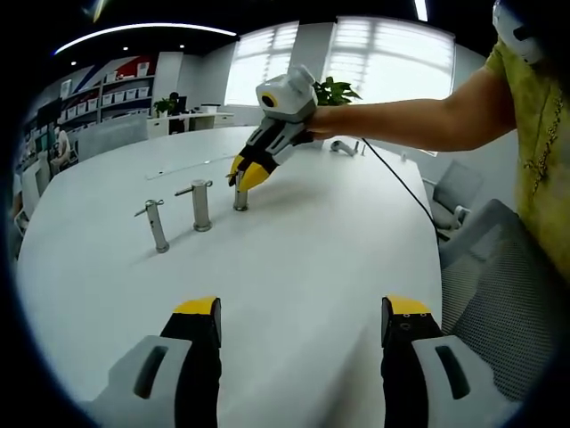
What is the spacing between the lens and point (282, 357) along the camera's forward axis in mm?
117

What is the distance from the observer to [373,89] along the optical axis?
5.903ft

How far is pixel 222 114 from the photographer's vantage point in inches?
100.87

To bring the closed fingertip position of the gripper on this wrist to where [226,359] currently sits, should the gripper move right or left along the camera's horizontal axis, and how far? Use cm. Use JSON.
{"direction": "left", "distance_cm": 5.8}

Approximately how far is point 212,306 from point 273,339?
69mm

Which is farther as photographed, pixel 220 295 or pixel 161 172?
pixel 161 172

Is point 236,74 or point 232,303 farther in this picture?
point 236,74

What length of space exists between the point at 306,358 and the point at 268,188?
1.003 feet

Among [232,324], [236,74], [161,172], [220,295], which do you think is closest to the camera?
[232,324]

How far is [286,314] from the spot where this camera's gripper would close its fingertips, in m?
0.049

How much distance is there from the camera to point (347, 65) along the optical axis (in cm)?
182.7

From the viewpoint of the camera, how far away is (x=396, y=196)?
18.94 inches

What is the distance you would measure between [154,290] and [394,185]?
2.198 ft

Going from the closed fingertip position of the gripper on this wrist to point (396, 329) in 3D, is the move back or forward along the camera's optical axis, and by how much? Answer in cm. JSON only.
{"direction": "back", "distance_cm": 4.6}

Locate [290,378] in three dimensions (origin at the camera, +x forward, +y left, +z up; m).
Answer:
(0.101, 0.006, -0.120)

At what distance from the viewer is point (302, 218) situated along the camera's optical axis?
0.292 m

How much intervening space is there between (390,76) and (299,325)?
2577mm

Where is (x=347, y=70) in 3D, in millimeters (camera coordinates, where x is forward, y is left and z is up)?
(1864, -654, 1931)

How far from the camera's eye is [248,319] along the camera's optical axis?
0.140 m

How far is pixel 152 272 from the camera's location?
149mm

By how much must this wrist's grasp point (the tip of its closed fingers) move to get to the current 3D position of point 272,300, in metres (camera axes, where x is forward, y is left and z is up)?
(0.047, 0.027, -0.019)

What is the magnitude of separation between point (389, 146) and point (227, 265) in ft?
7.628

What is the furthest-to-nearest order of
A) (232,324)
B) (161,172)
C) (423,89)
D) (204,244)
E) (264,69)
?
(264,69) > (423,89) > (161,172) > (204,244) > (232,324)

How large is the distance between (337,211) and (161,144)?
29.81 inches

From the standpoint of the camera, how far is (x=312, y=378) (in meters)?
0.103

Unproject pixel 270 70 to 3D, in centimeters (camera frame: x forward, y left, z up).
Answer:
(251.8, 48.8, 254.5)

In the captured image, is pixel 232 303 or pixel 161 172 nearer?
pixel 232 303
